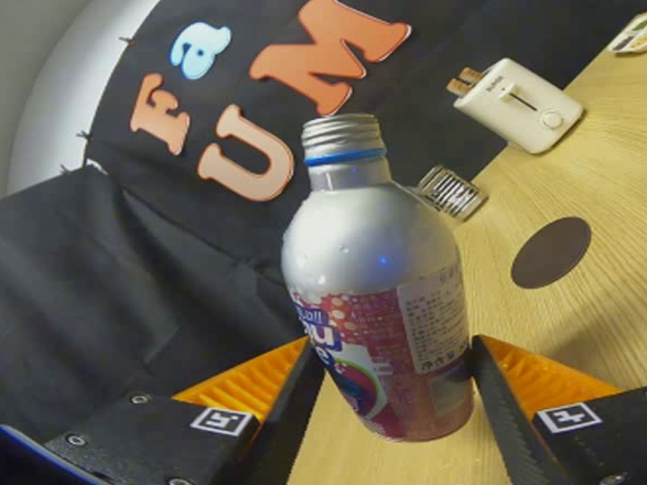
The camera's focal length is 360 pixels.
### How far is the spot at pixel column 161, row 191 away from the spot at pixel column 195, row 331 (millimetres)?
613

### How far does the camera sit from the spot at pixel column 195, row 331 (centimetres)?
117.5

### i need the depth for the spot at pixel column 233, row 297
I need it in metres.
1.301

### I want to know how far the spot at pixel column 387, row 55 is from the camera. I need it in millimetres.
772

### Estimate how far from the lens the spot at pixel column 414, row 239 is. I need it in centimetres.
10.6

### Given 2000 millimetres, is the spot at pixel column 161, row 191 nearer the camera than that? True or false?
true

